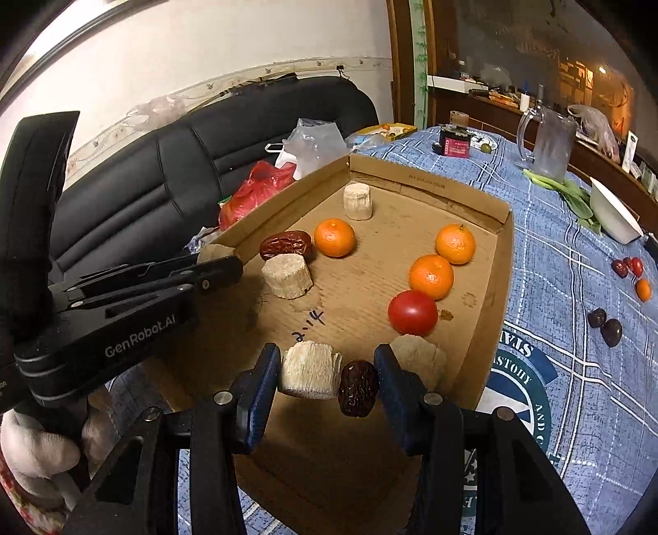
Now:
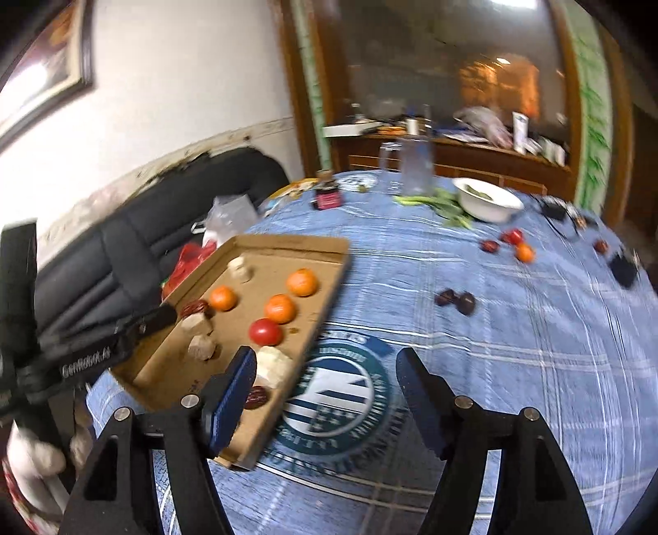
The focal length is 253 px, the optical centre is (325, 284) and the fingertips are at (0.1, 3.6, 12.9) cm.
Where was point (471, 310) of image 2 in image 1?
[616, 341]
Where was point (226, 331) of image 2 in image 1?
[335, 292]
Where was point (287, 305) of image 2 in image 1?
[446, 276]
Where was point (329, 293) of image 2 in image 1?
[493, 271]
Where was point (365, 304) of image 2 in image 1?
[527, 299]
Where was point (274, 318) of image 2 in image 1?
[429, 292]
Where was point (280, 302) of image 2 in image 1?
[438, 268]
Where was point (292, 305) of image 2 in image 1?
[450, 277]
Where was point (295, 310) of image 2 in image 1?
[451, 285]
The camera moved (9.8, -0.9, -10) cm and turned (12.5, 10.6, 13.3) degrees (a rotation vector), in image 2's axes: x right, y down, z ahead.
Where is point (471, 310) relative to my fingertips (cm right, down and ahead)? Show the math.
In image 1: (616, 341)
Lens distortion: too large to triangulate
Estimated depth ≈ 25.0 cm
Right of the camera ≈ 16.5 cm
Down from the camera ≈ 2.9 cm
Offset = (right, down, depth) - fingertips = (16.5, 2.9, 25.0) - (0.1, 3.6, 12.9) = (16.4, -0.7, 12.1) cm
Between the fingers? no
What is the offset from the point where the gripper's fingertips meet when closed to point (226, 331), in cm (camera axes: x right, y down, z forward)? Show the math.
In image 1: (335, 292)
Lens distortion: too large to triangulate
Estimated depth ≈ 28.3 cm
Right of the camera ≈ -11.8 cm
Down from the camera ≈ 5.7 cm
Offset = (right, down, depth) - fingertips = (-11.8, 5.7, 28.3) - (0.1, 3.6, 12.9) = (-11.9, 2.1, 15.4) cm
Between the fingers? no
